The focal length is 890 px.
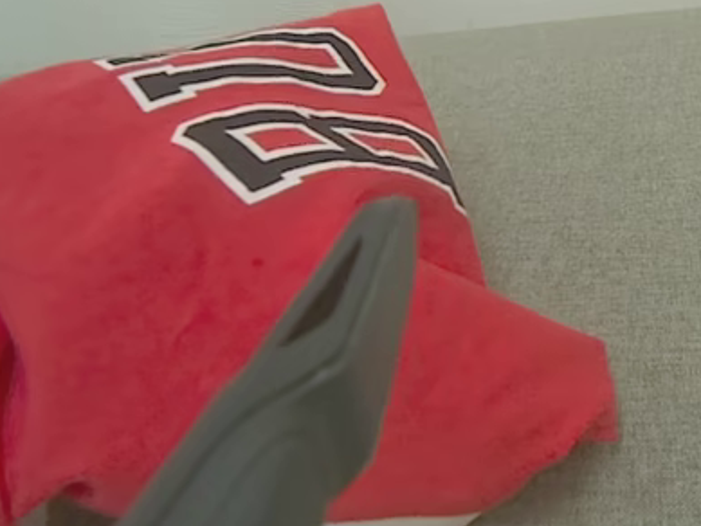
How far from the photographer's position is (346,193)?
19.4 cm

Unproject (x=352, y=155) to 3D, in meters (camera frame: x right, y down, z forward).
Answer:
(0.001, -0.024, 0.203)

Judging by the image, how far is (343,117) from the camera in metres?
0.218

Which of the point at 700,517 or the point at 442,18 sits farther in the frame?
the point at 442,18

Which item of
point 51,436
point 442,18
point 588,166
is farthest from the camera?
point 442,18

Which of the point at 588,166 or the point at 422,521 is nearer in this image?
the point at 422,521

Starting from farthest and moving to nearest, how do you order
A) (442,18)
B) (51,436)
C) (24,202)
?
1. (442,18)
2. (24,202)
3. (51,436)

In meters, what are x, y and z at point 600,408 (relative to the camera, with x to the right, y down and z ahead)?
(0.054, 0.032, 0.188)

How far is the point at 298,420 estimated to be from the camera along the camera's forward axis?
8.8cm

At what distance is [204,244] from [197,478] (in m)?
0.108

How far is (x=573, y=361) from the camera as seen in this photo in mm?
191

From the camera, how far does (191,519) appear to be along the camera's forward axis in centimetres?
7.7

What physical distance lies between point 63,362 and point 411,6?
1.590 ft

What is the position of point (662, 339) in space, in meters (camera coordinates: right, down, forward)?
(0.080, 0.021, 0.221)

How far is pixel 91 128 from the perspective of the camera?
7.94 inches

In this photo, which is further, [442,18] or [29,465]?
[442,18]

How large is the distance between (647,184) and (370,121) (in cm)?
10.5

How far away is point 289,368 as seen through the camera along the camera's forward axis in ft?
0.303

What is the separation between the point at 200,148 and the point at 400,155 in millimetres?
44

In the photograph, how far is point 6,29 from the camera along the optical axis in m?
0.719

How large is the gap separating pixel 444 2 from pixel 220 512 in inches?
22.22

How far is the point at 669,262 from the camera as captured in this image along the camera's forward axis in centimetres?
24.2

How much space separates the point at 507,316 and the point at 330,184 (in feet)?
0.153
